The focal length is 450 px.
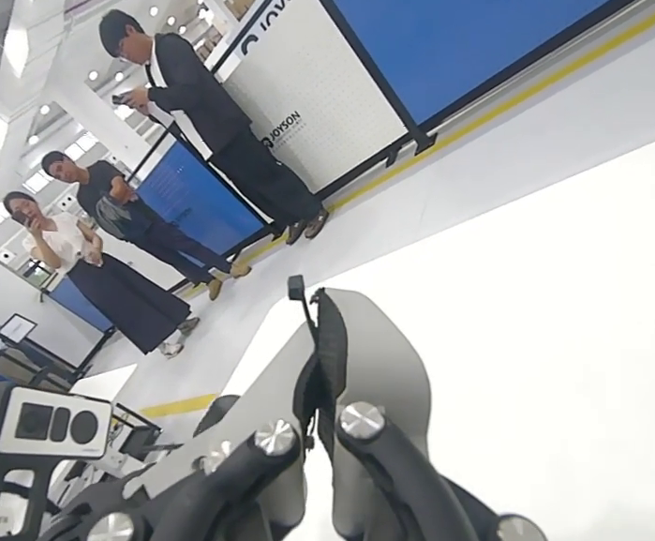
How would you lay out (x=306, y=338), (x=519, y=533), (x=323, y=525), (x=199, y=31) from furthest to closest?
1. (x=199, y=31)
2. (x=323, y=525)
3. (x=306, y=338)
4. (x=519, y=533)

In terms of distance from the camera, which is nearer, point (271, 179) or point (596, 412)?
point (596, 412)

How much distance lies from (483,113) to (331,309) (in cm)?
240.5

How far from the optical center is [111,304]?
299.2 cm

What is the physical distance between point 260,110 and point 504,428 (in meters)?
2.765

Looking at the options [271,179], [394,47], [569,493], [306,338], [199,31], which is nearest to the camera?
[306,338]

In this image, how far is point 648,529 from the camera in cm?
19.0

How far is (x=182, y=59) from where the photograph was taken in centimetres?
233.8

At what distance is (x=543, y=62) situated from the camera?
2.155 m

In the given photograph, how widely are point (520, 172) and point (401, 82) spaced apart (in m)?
0.990

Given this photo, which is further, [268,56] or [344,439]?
[268,56]

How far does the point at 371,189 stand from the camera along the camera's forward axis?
8.592 feet

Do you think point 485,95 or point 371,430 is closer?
point 371,430

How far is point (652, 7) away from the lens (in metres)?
1.833

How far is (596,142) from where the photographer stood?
1.519 meters

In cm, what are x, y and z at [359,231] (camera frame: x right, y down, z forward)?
(19.7, -18.7, 236.4)

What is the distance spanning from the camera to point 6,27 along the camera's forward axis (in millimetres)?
4583

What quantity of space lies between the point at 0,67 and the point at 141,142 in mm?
1458

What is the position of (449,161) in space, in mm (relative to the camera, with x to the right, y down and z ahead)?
(616, -506, 2167)

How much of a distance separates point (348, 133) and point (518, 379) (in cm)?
253.0

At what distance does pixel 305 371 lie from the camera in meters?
0.105

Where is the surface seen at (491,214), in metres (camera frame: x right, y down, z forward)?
(0.185, -0.057, 0.480)

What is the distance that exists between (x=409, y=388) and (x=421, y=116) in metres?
2.580
